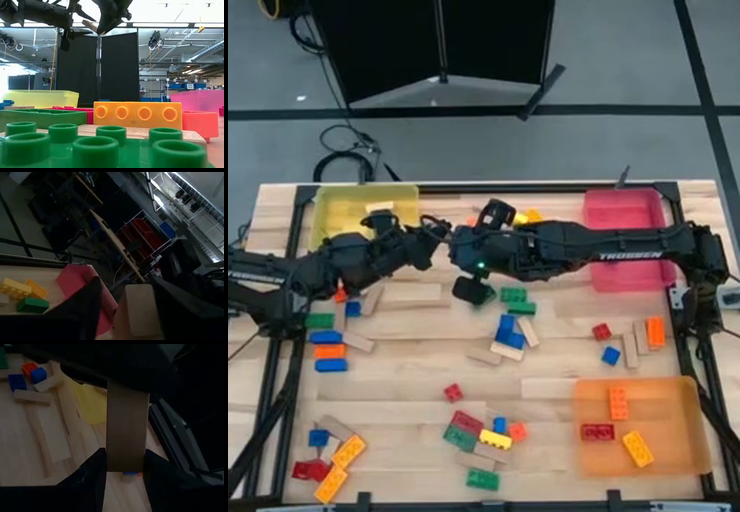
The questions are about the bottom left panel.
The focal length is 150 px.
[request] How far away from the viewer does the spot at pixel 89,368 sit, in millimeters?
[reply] approximately 69 millimeters
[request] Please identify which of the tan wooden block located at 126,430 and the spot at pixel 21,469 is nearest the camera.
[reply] the tan wooden block located at 126,430
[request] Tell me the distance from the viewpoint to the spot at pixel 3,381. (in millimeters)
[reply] approximately 352 millimeters
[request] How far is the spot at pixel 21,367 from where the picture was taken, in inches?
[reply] approximately 15.0 inches
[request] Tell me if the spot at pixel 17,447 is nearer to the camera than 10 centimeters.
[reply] no
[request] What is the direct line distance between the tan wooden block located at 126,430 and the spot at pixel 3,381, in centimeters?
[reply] approximately 38.4 centimeters
